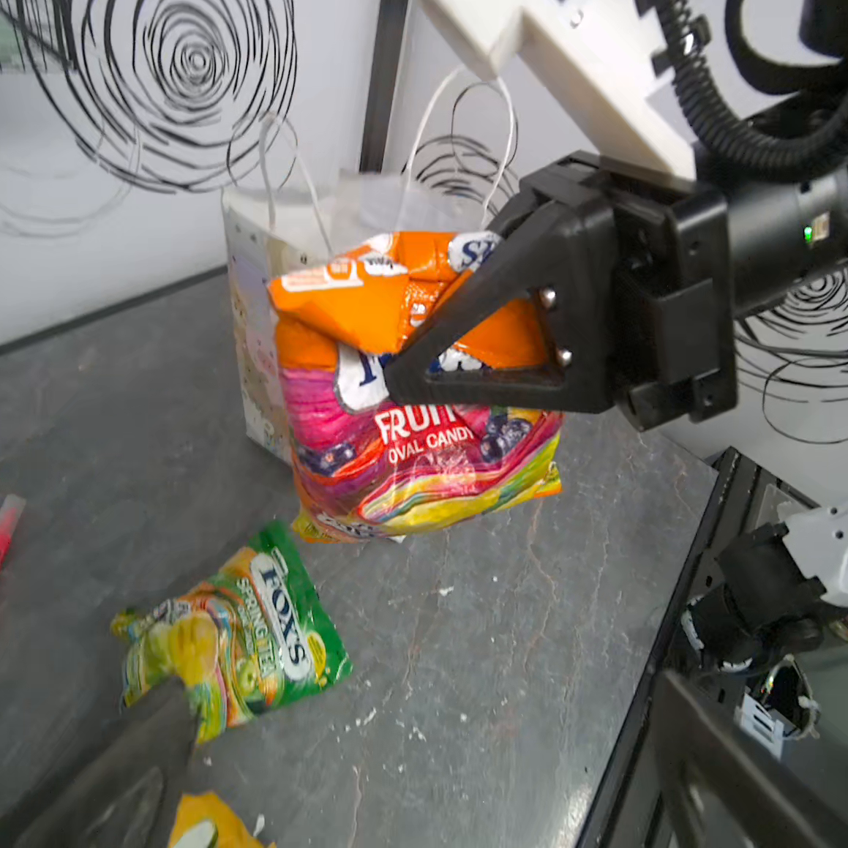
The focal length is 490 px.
required lateral move for the paper bag near (251,312) = left
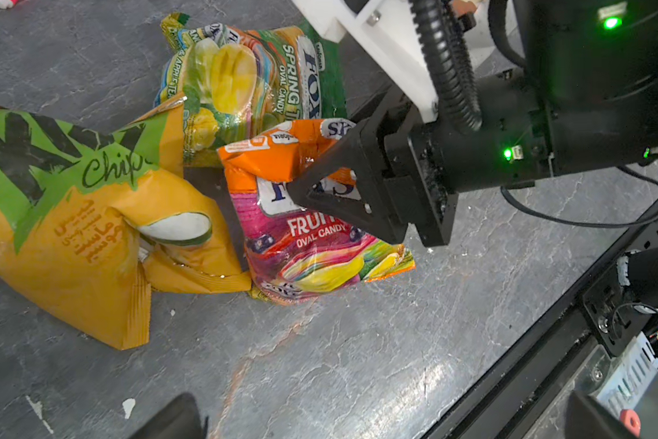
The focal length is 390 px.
required lateral move for the yellow-orange chips packet near (42,207) = left
